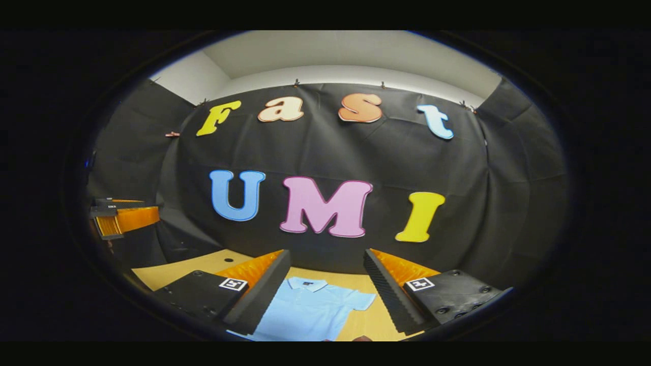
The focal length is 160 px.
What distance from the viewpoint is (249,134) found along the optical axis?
0.668 m

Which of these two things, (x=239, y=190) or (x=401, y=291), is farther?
(x=239, y=190)

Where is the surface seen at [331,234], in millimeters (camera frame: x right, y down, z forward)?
(24, 196, 671)

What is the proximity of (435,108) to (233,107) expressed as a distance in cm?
116.0

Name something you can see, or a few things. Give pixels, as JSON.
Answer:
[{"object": "shirt", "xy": [308, 313]}, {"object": "bare table", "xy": [168, 272]}]

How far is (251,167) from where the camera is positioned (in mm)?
681

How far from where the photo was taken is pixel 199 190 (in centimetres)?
59.7

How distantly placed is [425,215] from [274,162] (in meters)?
0.757

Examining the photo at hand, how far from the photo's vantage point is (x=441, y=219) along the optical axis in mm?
591

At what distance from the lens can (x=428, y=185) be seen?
58.7 cm

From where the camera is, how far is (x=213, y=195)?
65.5 cm

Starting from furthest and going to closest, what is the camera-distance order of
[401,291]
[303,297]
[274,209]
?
[274,209] > [303,297] > [401,291]

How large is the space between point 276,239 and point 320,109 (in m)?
0.743

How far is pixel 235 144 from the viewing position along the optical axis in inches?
26.86

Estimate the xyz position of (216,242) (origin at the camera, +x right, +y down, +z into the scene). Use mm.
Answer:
(-661, 325, 696)

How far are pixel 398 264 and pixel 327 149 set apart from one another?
59.7 centimetres

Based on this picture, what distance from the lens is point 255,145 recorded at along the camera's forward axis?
66.7 cm

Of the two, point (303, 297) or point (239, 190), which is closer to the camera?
point (303, 297)
